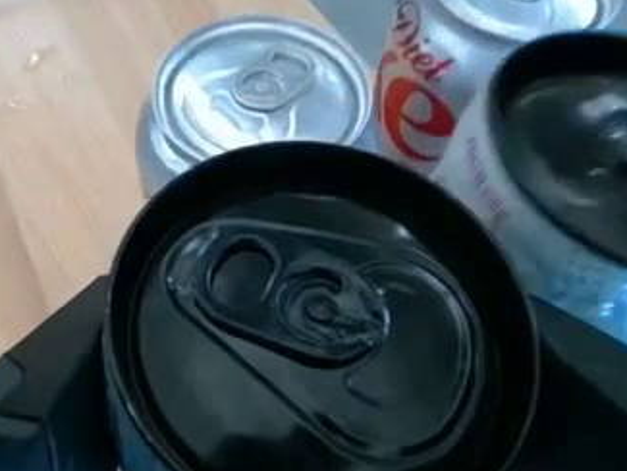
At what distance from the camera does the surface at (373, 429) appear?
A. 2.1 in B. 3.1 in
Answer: B.
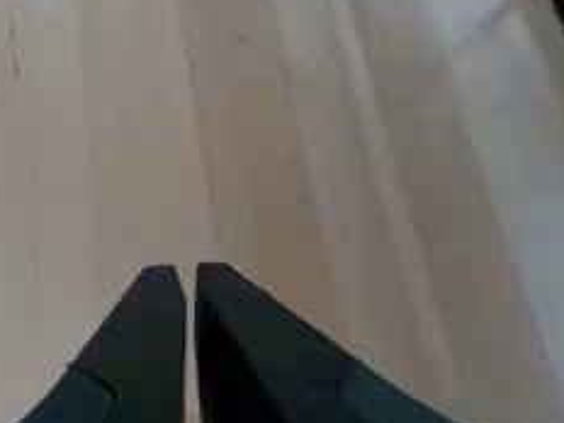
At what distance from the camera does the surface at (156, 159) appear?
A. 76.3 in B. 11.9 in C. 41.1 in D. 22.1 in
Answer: B.
